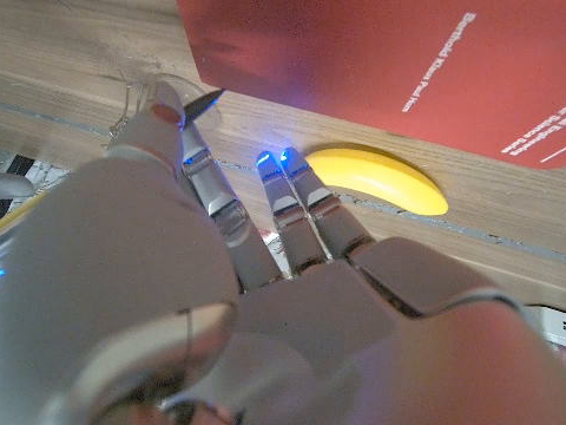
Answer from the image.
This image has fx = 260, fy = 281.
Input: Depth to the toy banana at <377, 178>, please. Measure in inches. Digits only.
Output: 10.1
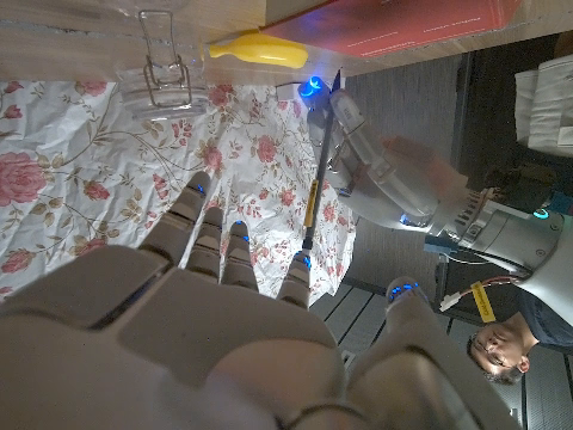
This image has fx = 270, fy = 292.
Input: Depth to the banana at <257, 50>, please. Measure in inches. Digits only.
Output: 13.8
